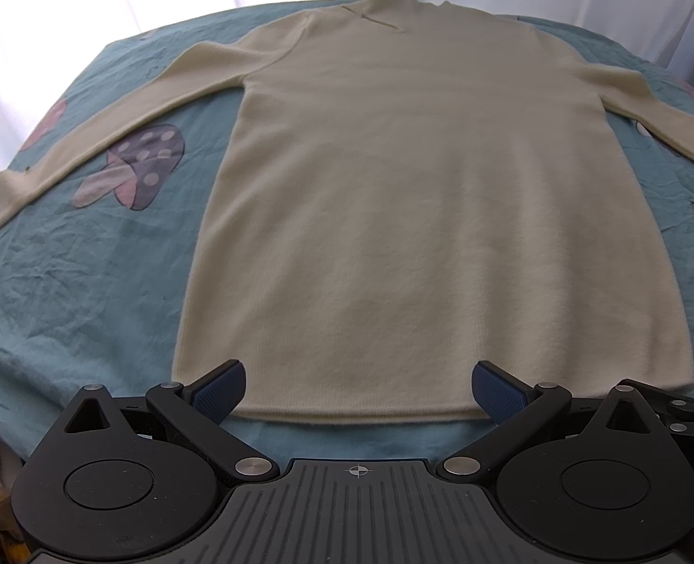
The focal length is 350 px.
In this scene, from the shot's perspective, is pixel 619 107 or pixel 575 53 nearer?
pixel 619 107

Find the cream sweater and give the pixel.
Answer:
(380,202)

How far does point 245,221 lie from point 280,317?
83 mm

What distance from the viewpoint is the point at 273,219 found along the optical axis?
254mm

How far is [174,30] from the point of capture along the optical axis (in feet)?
1.547

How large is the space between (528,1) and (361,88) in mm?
489

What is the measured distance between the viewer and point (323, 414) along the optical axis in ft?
0.617

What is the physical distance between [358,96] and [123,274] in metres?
0.269

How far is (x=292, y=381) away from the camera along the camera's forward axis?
0.199 meters

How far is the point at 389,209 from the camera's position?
25.2 centimetres

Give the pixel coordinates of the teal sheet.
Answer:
(73, 273)

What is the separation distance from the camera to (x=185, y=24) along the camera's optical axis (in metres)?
0.473

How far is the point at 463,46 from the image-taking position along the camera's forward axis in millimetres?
347

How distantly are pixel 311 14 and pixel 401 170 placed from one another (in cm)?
33.5

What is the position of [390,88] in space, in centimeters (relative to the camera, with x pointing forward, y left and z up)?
(31.4, -4.2, 19.2)

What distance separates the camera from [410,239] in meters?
0.240

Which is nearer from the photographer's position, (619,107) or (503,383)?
(503,383)

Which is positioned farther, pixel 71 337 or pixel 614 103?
pixel 614 103

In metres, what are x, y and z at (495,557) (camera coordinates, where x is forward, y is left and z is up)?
(0.037, -0.021, -0.041)
